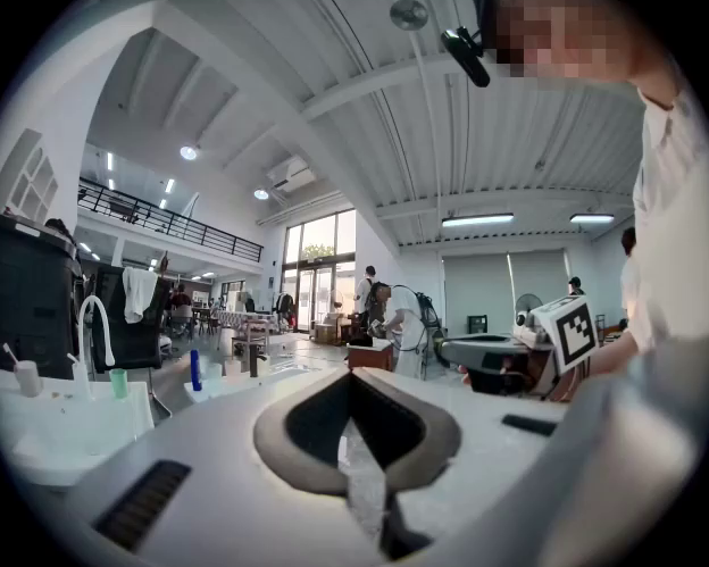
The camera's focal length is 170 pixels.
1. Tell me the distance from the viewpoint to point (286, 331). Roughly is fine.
Approximately 5.50 m
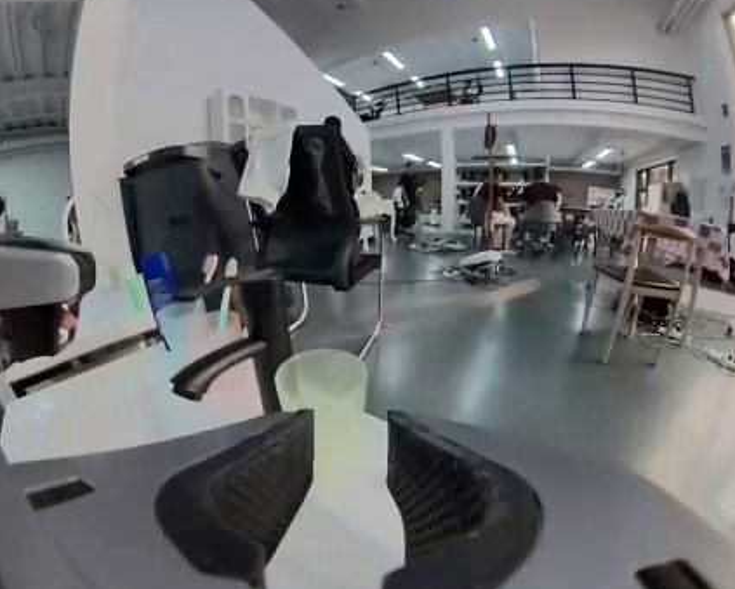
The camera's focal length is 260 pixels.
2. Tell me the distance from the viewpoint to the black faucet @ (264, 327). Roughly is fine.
Approximately 0.22 m
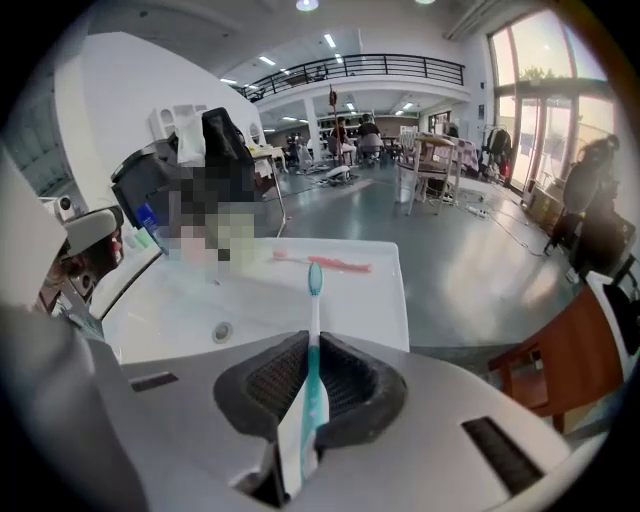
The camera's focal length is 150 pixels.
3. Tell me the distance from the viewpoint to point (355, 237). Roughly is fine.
Approximately 1.13 m
